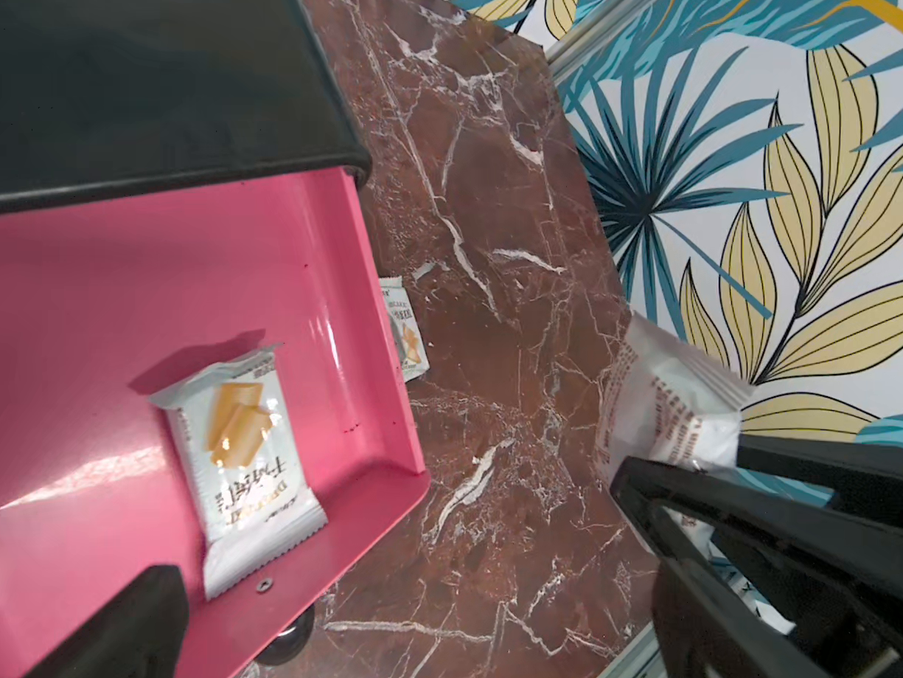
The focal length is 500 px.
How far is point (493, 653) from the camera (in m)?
0.380
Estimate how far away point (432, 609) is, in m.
0.360
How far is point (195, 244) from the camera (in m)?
0.199
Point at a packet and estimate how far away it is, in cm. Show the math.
Position in the image: (254, 502)
Edges: (209, 366), (267, 560)
Apparent span = √((267 - 209)² + (560 - 366)²) = 202 px
Real span ≈ 8.3 cm
Distance = focal length × real span / apparent span = 500 × 8.3 / 202 = 20.5 cm
